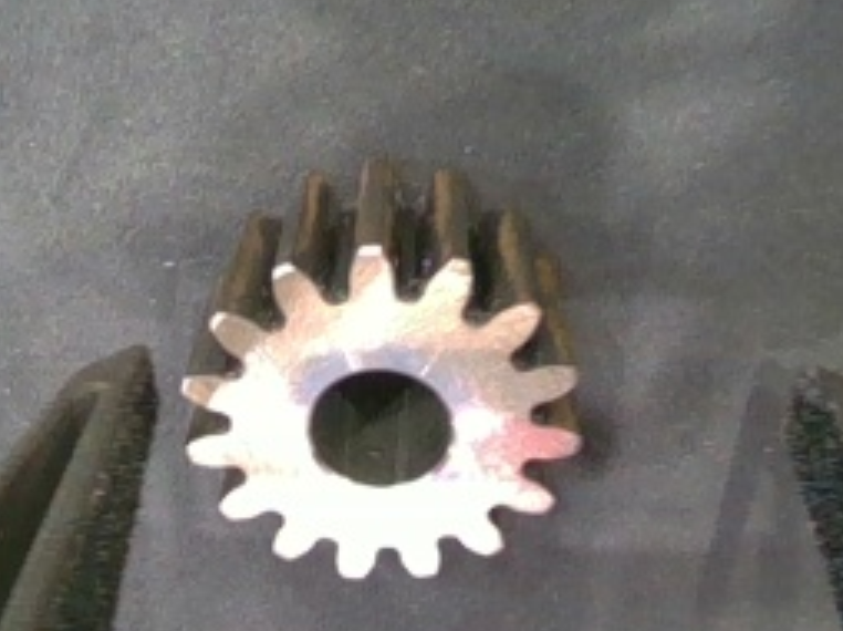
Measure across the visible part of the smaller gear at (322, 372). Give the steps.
True span ~ 3.8 cm
Edges: (186, 380), (567, 359)
Apparent span = sqrt((567 - 186)**2 + (380 - 359)**2) = 382 px
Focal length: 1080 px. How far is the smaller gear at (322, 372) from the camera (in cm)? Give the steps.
Distance = focal length * true span / apparent span = 1080 * 3.8 / 382 = 10.7 cm
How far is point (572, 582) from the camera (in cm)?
15.7
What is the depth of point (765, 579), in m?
0.15
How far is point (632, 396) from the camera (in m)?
0.14
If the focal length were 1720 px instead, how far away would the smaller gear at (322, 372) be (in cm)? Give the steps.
Distance = focal length * true span / apparent span = 1720 * 3.8 / 382 = 17.1 cm
